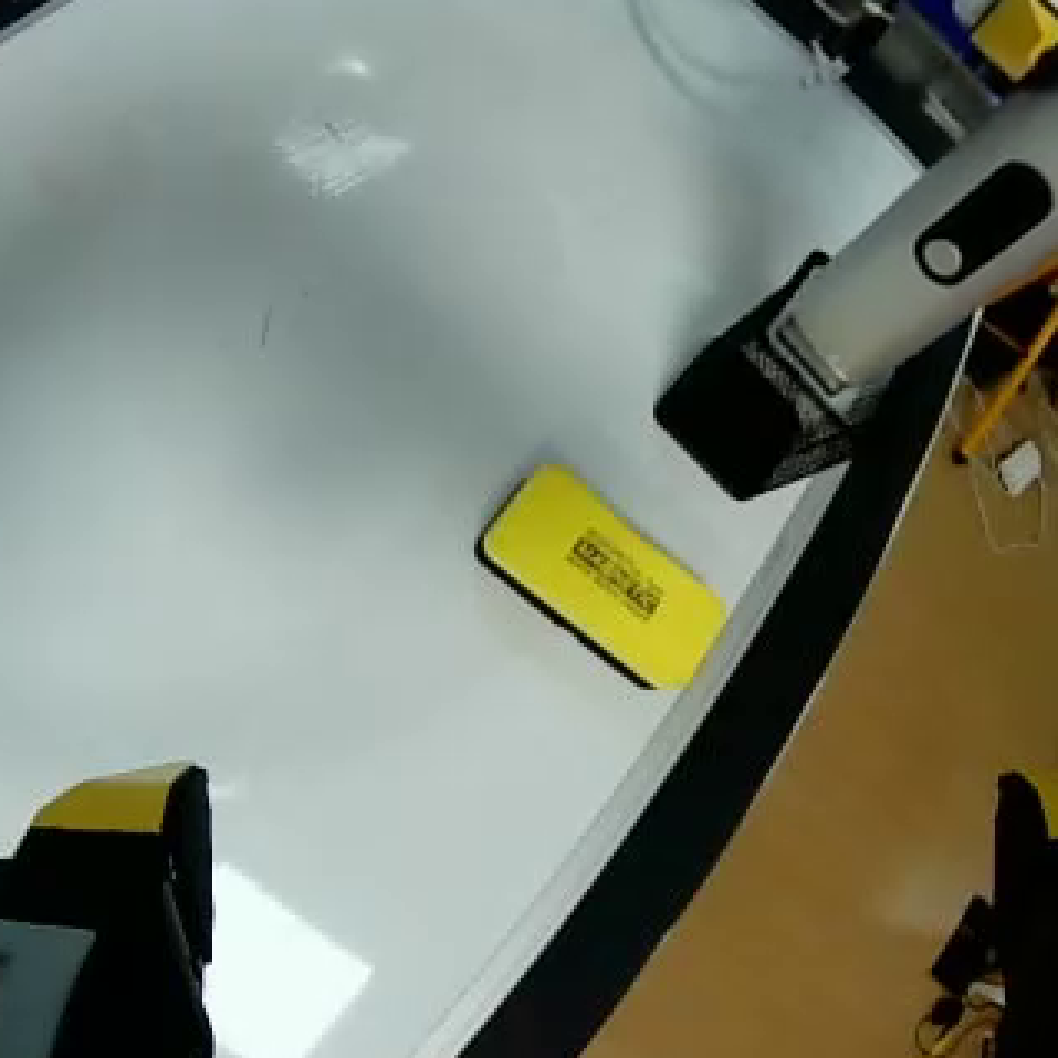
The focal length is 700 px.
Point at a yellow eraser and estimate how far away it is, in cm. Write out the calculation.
Position in the image: (555, 545)
Edges: (507, 501), (703, 661)
Size in pixels = √((703 − 507)² + (661 − 501)²) = 253 px
Actual size ≈ 11.2 cm
Distance = focal length × actual size / size in pixels = 700 × 11.2 / 253 = 31.0 cm
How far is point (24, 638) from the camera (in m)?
0.207
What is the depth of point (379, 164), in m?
0.332
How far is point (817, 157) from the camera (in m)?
0.493
